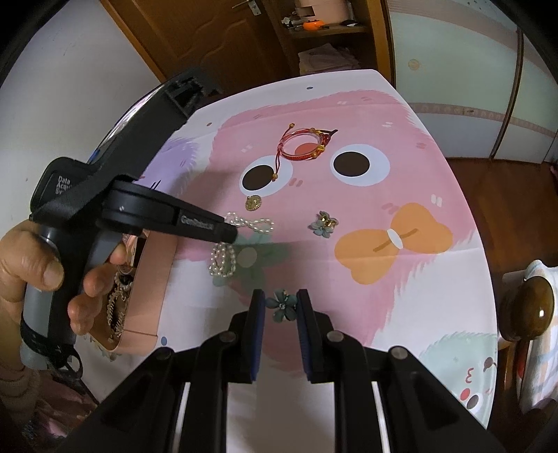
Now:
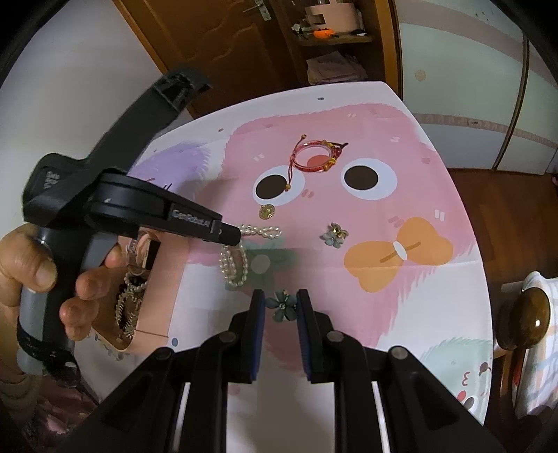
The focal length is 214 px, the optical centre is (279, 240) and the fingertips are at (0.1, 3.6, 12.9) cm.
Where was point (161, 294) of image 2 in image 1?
[148, 292]
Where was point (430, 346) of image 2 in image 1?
[430, 343]
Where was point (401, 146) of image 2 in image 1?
[394, 131]
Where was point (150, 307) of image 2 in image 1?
[138, 306]
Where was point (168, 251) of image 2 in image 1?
[155, 248]
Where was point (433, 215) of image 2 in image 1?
[430, 200]
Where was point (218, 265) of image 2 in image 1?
[206, 261]
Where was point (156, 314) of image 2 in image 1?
[144, 312]
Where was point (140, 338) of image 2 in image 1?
[128, 338]
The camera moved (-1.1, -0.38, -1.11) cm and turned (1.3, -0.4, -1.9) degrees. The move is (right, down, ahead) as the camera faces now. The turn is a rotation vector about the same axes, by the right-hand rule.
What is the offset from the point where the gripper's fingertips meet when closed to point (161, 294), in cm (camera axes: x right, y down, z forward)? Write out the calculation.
Match in image 1: (148, 292)
Lens distortion: too large to triangulate
Depth ≈ 20.8 cm
Right of the camera ≈ -13.3 cm
Down from the camera ≈ 6.1 cm
From the fingertips = (right, down, depth) - fingertips = (-13.3, 6.1, 20.8) - (0.1, 3.6, 12.9) = (-13.4, 2.5, 7.9) cm
Is that point where the fingertips would close? no
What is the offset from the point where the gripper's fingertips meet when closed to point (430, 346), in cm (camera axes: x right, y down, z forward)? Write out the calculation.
Match in image 1: (430, 343)
Lens distortion: too large to triangulate
Depth ≈ 13.1 cm
Right of the camera ≈ 12.9 cm
Down from the camera ≈ 9.1 cm
From the fingertips = (right, down, depth) - fingertips = (12.9, 9.1, 13.1) - (0.1, 3.6, 12.9) = (12.8, 5.5, 0.2) cm
Is that point where the fingertips would close? no
